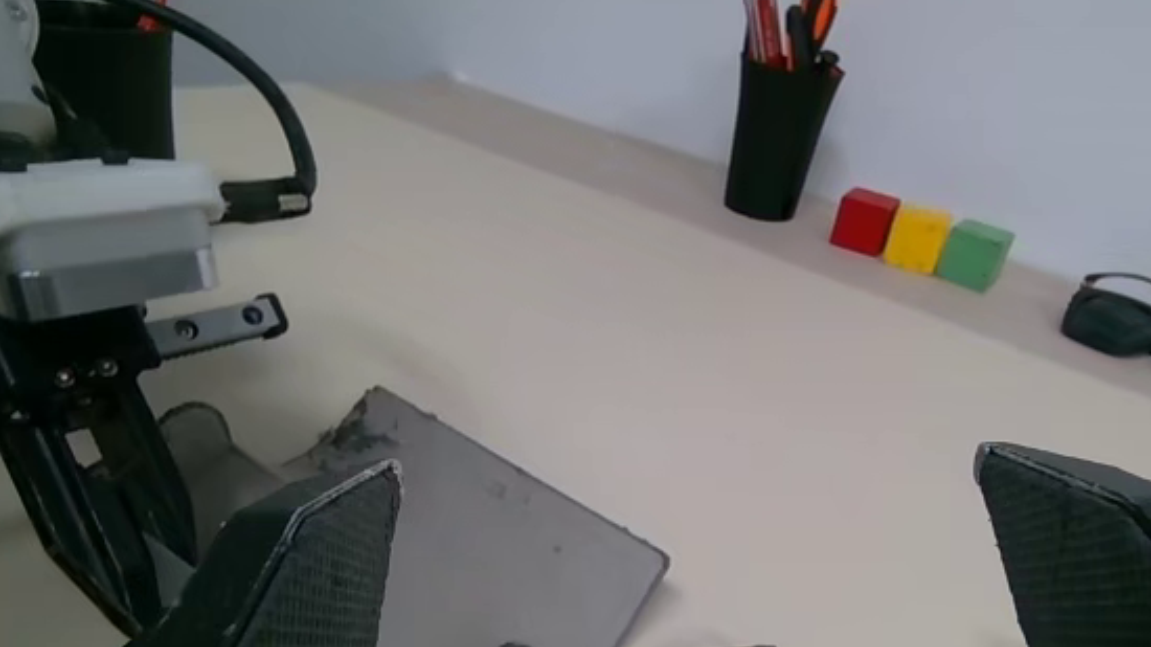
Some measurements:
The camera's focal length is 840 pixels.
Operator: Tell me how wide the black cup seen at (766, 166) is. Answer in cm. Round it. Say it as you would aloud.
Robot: seven centimetres
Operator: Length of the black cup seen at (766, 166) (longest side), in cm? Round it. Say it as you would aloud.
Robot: eleven centimetres
